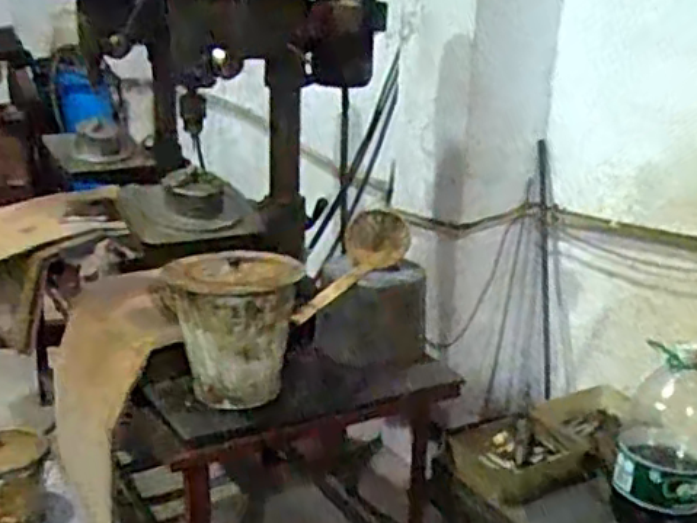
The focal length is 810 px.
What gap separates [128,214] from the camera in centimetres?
190.3

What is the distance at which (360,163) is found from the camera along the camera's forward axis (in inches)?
107.67

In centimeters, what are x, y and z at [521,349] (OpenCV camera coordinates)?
(48.1, 24.5, 224.3)

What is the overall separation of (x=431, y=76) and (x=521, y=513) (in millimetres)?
1207

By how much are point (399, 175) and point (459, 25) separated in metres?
0.570

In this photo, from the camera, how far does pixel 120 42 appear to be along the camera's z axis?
90.27 inches

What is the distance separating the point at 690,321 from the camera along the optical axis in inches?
73.21

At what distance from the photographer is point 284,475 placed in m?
2.521

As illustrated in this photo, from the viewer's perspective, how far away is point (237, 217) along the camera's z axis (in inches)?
69.27

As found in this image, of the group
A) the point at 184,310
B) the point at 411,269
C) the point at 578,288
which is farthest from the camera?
the point at 578,288

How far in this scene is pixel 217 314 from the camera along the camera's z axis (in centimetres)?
143.4

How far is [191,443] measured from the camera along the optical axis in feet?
4.908

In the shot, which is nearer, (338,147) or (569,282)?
(569,282)

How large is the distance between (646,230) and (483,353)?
1.867 feet

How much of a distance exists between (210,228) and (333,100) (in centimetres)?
93.3

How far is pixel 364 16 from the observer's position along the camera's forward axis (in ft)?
5.900

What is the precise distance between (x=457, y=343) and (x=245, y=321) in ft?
3.359

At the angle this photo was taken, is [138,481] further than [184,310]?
Yes

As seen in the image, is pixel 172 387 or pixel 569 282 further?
pixel 569 282

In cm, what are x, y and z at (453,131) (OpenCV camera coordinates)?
(28.9, -35.9, 224.5)

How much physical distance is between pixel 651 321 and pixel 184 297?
1140mm

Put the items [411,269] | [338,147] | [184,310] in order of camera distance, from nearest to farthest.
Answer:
[184,310] < [411,269] < [338,147]

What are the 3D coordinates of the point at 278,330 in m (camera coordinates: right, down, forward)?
(-0.125, 0.124, 1.451)
